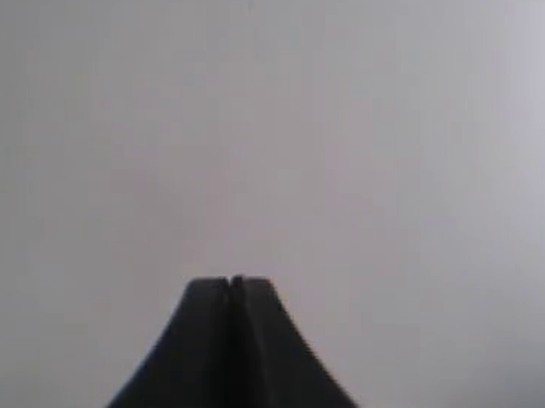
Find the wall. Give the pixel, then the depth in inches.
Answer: 202,36, 27.5 inches
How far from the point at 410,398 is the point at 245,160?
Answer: ~19.3 inches
